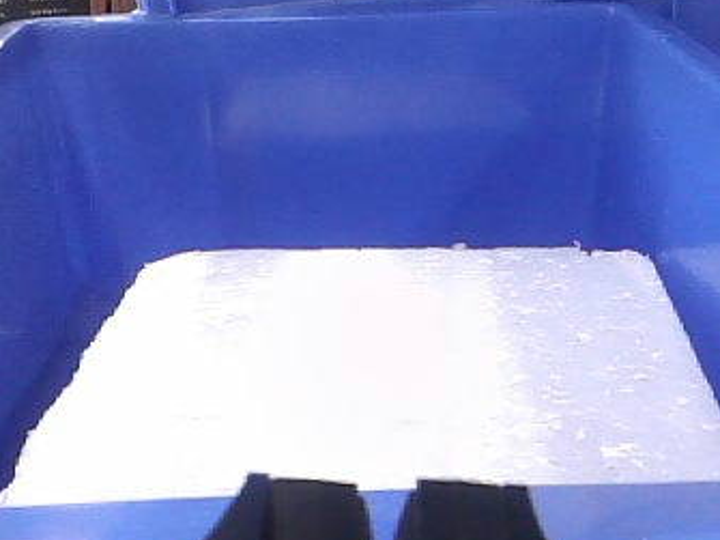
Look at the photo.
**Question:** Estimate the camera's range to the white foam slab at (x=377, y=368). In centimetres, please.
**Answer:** Looks like 40.7 centimetres.

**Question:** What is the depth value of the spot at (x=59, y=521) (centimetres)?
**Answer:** 17.7 centimetres, roughly.

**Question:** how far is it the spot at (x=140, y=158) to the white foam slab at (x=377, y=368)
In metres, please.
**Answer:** Approximately 0.304 metres.

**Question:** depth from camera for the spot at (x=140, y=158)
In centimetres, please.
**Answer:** It's roughly 65.5 centimetres from the lens.

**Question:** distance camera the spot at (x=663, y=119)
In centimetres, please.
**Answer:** Roughly 49.9 centimetres.

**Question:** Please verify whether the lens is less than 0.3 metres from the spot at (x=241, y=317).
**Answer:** No

